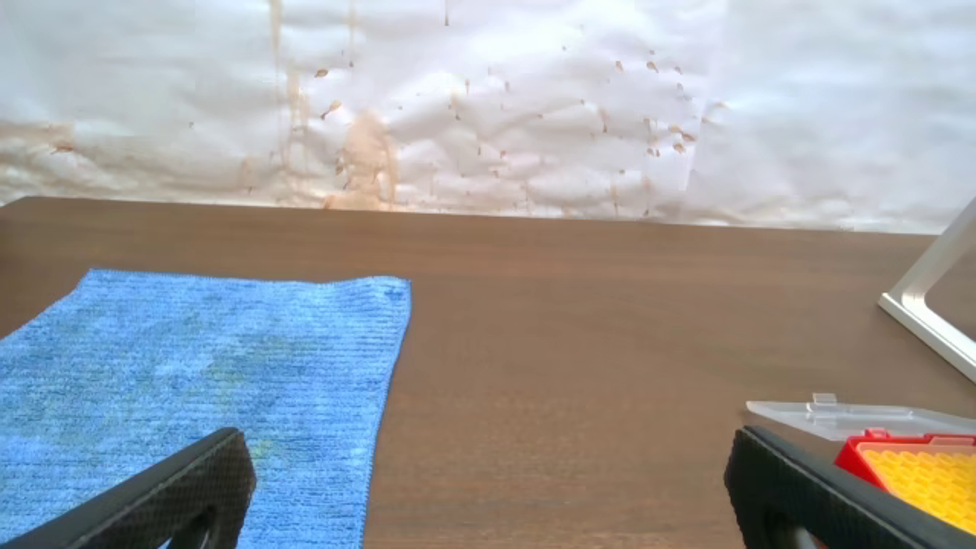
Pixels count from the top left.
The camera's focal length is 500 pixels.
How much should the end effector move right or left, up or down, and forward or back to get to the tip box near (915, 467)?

right: 23.0 centimetres; down: 13.8 centimetres; forward: 13.7 centimetres

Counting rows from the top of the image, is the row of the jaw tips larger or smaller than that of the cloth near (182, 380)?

larger

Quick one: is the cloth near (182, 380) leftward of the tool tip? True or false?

true

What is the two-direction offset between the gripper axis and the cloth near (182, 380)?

left: 21.7 centimetres; down: 14.2 centimetres

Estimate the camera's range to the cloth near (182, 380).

33.9 centimetres

